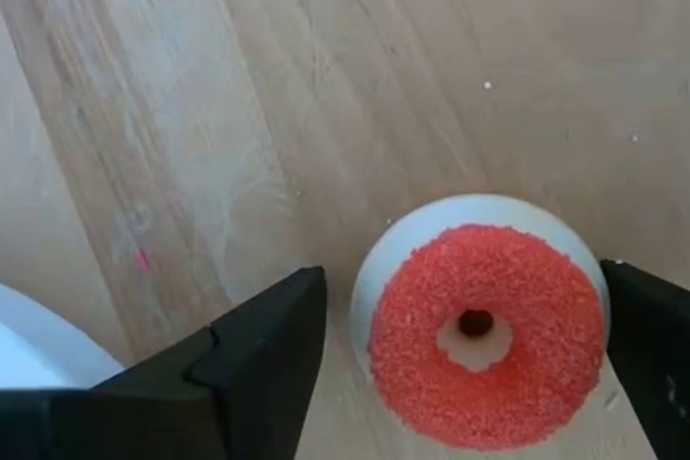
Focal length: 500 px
Sliding the tiny red donut at pixel (x=474, y=330) straight sideways out of the frame, which way is the shorter trip, right or left?
right

Which side of the photo is the tiny red donut at pixel (x=474, y=330) not on, right or left?
left

